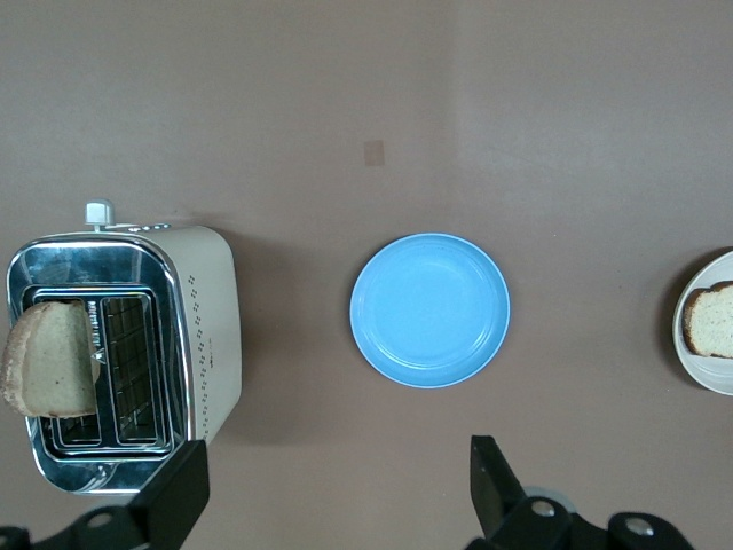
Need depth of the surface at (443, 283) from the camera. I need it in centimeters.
approximately 56.0 centimeters
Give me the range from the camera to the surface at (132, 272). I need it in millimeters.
approximately 377 millimeters
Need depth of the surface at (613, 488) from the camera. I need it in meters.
approximately 0.621 meters
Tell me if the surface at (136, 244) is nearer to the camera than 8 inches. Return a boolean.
false
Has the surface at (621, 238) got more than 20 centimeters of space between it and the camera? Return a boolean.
true
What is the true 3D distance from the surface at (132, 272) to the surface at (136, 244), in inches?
approximately 0.9 inches
